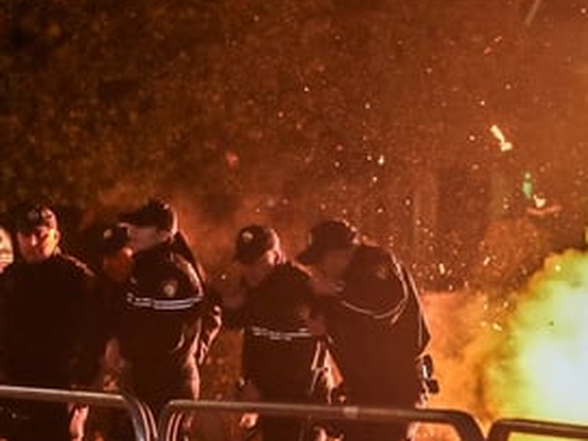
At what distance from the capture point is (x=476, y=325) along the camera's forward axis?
2439 centimetres

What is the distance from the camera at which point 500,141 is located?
33.1m

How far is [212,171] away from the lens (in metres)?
27.4

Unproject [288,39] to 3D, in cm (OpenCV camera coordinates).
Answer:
(-5, -175, 2737)

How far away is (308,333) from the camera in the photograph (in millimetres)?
14980

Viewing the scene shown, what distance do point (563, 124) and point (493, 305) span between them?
9.78m

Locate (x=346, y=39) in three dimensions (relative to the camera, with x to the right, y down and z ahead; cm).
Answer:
(56, -190, 2975)

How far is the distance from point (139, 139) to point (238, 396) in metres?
9.54

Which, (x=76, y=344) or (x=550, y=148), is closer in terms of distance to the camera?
(x=76, y=344)

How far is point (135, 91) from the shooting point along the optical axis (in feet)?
85.0

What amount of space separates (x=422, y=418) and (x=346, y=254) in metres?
6.44

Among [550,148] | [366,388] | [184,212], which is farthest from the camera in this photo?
[550,148]

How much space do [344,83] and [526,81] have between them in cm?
358

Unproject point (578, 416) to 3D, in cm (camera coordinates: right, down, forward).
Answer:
(233, 160, 2293)

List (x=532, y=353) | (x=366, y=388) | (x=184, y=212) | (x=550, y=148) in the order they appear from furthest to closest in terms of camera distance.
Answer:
(x=550, y=148)
(x=184, y=212)
(x=532, y=353)
(x=366, y=388)

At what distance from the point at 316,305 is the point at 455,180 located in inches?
745

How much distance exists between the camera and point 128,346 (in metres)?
14.6

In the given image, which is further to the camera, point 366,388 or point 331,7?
point 331,7

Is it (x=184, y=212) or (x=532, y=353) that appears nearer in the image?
(x=532, y=353)

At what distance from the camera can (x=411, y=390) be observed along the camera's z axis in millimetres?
14634

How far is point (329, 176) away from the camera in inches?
1184

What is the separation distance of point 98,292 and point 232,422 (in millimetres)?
7171

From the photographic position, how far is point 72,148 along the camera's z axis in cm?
2543
